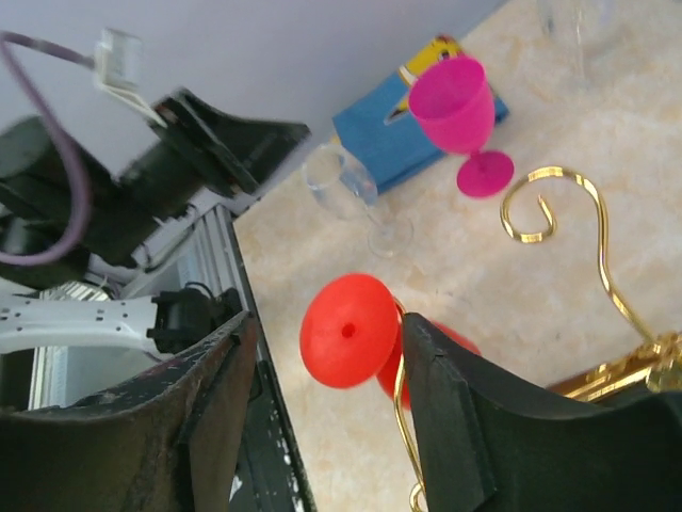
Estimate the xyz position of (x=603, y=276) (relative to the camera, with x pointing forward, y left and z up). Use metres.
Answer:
(0.422, -0.268, -0.018)

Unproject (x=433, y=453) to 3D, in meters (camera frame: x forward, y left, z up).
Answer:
(0.098, -0.022, -0.046)

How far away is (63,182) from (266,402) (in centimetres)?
39.7

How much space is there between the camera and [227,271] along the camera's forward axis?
2.415ft

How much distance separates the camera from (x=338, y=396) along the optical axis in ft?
1.750

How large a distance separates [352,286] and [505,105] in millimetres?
444

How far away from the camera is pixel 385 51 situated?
28.11 inches

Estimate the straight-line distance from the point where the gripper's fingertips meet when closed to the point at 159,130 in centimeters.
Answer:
23.6

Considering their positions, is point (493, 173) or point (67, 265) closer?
point (67, 265)

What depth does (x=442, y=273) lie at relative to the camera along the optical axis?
52.8cm

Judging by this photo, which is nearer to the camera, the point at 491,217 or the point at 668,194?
the point at 668,194

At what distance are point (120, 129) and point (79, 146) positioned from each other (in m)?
0.412

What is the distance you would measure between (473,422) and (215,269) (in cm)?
72.7

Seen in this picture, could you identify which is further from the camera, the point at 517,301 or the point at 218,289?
the point at 218,289

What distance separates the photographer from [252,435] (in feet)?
1.876

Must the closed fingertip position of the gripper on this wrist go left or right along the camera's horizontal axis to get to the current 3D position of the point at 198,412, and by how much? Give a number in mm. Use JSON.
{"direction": "left", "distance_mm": 23}

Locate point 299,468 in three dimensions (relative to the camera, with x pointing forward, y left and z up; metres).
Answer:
(0.520, 0.051, -0.262)

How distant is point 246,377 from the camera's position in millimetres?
123

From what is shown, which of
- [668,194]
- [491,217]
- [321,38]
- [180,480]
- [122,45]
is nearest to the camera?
[180,480]

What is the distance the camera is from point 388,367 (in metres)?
0.250

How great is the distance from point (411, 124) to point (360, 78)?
169 millimetres

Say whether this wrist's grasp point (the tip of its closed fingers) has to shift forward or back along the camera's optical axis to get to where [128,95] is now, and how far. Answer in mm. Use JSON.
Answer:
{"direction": "forward", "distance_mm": 148}

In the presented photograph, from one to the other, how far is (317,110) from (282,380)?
1.539 ft

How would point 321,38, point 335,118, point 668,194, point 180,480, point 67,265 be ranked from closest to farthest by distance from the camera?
point 180,480 → point 67,265 → point 668,194 → point 321,38 → point 335,118

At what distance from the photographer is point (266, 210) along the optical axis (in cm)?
75.0

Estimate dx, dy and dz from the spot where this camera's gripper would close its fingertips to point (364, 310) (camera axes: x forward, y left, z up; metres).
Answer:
(0.114, -0.019, -0.012)

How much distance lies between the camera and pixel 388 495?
45.5 centimetres
